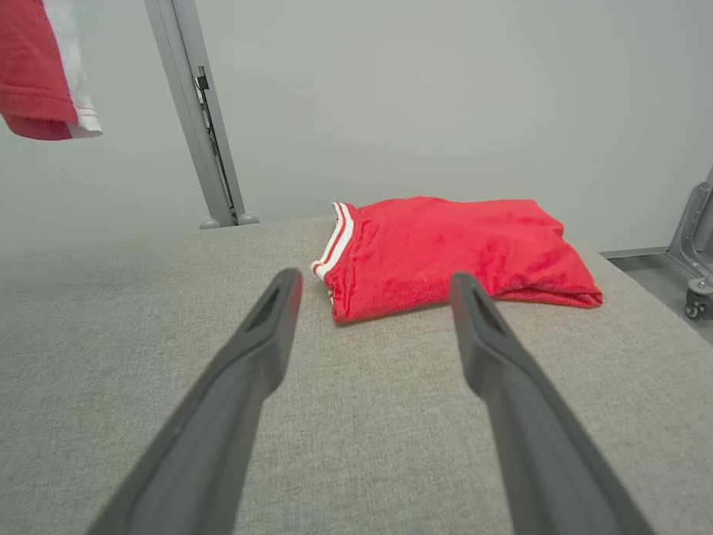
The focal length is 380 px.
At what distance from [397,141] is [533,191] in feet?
1.005

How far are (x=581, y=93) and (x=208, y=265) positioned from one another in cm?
68.7

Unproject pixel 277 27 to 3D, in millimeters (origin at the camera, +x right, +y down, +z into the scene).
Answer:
(-119, -361, 561)

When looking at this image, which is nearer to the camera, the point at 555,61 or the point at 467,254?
the point at 467,254

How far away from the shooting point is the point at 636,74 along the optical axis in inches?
24.76

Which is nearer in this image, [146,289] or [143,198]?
[146,289]

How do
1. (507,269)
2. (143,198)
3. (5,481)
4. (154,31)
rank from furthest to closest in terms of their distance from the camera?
(143,198), (154,31), (507,269), (5,481)

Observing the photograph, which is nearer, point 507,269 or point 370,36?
point 507,269

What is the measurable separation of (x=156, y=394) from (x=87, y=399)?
0.042 meters

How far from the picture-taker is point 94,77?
0.572 meters

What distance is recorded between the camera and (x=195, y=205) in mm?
701

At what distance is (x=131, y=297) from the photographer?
12.52 inches

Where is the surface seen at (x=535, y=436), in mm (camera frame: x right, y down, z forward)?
(31, 29, 64)

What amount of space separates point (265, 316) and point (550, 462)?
64 millimetres

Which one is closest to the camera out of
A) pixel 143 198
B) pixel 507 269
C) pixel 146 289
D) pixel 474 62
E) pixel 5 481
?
pixel 5 481

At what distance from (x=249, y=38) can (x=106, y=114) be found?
0.258 m

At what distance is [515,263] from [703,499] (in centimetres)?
17.3

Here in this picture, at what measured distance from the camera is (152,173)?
2.173 feet

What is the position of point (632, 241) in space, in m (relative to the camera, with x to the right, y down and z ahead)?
(0.645, -0.060, 0.835)

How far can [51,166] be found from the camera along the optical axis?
641 mm

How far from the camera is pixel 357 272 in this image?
0.290m

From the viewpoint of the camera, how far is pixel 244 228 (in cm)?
43.2

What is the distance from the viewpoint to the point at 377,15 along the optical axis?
0.561 meters
